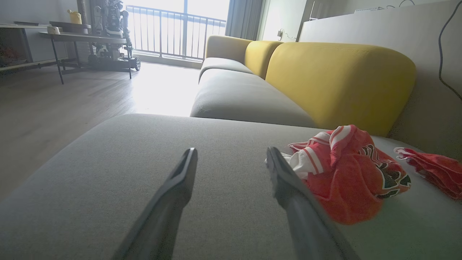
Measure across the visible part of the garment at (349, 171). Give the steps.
True size: about 14.6 cm
Opposite edges: (319, 133), (379, 209)
Size in pixels = sqrt((379 - 319)^2 + (209 - 133)^2) = 97 px
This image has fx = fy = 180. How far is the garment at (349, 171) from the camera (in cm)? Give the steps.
Depth = focal length * true size / size in pixels = 180 * 14.6 / 97 = 27.1 cm
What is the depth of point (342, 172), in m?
0.256
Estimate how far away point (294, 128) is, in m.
0.549
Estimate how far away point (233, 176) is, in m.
0.315
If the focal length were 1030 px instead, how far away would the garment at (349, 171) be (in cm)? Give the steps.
Depth = focal length * true size / size in pixels = 1030 * 14.6 / 97 = 155.0 cm
